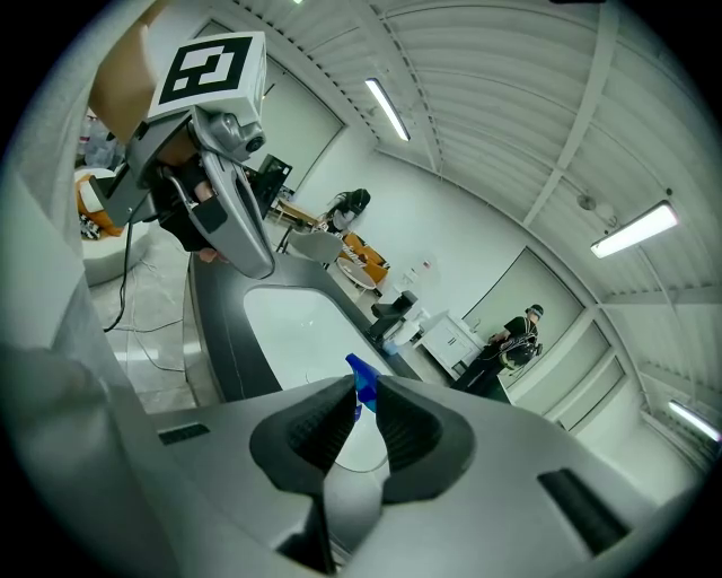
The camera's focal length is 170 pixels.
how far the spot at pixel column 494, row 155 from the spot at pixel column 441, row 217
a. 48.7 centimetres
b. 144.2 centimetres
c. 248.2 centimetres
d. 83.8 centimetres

b.

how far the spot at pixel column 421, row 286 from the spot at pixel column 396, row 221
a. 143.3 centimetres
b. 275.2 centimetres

a.

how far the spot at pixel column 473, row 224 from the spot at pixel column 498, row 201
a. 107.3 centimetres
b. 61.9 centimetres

b.

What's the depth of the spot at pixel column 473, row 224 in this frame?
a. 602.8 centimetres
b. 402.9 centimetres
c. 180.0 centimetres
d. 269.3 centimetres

d.

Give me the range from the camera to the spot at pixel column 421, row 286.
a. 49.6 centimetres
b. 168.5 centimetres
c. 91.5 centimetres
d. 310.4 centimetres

d.

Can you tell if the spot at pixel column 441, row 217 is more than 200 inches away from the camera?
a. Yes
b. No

b.

